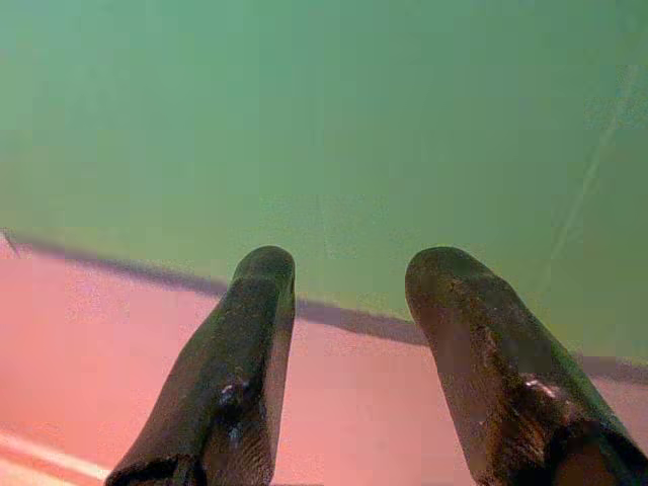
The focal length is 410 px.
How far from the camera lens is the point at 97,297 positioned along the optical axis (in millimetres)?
372

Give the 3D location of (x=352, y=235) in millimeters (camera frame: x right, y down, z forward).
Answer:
(16, -2, 230)

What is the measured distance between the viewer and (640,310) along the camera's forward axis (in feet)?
0.680

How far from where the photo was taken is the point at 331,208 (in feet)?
0.733

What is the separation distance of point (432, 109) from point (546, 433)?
0.486 ft

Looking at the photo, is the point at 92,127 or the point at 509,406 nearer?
the point at 509,406

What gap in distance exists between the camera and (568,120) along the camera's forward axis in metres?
0.166

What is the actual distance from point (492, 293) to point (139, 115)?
0.219 metres

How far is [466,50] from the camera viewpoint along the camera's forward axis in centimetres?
16.1

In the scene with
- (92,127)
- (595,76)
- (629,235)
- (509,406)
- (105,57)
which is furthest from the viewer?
(92,127)

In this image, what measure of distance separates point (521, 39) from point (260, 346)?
0.155 metres

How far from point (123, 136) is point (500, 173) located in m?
0.208

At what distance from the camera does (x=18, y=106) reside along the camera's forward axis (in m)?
0.254

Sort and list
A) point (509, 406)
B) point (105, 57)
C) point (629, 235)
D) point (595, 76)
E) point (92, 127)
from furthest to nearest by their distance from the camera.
point (92, 127) → point (105, 57) → point (629, 235) → point (595, 76) → point (509, 406)

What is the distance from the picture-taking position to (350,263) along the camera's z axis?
24.3cm

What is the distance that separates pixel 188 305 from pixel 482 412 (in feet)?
0.956

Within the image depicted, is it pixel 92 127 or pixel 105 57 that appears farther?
pixel 92 127

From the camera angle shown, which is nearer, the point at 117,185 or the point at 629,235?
the point at 629,235

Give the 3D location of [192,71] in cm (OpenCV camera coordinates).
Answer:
(-6.4, -8.2, 20.0)

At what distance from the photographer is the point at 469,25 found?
0.512 feet

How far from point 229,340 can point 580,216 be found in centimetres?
18.4

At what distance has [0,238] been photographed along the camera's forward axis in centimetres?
36.3

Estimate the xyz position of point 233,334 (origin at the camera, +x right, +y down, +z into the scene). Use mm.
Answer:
(-14, 15, 64)
